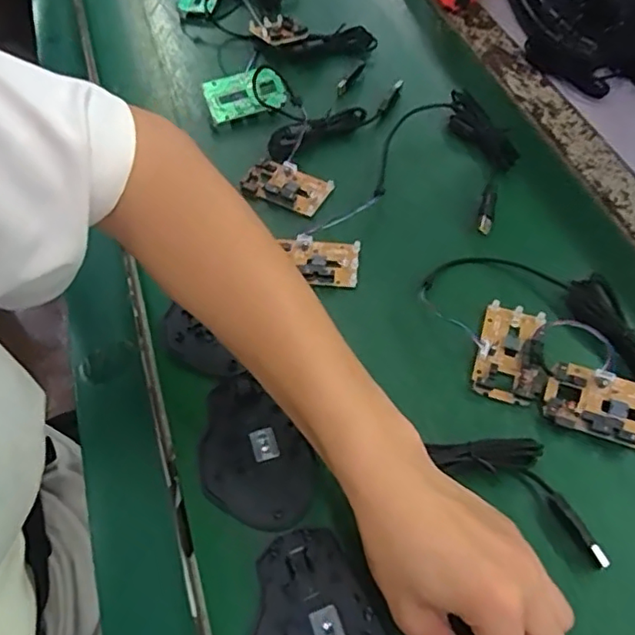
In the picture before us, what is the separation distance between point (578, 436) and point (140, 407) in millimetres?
307

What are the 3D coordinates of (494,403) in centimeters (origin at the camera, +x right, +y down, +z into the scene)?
(12.6, 6.2, 43.0)

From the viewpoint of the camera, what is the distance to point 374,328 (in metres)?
0.471

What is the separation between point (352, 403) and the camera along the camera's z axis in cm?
32.6

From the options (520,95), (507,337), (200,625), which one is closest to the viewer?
(200,625)

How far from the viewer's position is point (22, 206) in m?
0.295

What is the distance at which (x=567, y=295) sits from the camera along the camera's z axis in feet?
1.555

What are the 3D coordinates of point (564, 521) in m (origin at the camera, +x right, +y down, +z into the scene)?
(0.158, 0.130, 0.385)

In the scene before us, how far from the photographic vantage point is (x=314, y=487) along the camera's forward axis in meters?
0.394

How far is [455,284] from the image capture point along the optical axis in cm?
48.8

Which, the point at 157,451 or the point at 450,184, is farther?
the point at 450,184

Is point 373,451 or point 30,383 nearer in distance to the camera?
point 373,451

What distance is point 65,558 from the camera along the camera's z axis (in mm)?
460

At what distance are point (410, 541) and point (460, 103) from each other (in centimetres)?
45.0

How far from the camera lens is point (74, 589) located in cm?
44.9

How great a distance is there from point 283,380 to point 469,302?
0.204 m

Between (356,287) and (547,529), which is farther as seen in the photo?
(356,287)

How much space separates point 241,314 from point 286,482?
12.7 cm

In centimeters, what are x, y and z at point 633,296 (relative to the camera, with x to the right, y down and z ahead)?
(24.8, -1.7, 47.5)

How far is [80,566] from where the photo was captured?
463 mm

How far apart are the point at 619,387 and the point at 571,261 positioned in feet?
0.400

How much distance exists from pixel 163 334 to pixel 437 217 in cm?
26.1

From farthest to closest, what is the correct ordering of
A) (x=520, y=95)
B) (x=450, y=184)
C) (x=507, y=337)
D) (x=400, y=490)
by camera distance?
(x=520, y=95) > (x=450, y=184) > (x=507, y=337) > (x=400, y=490)
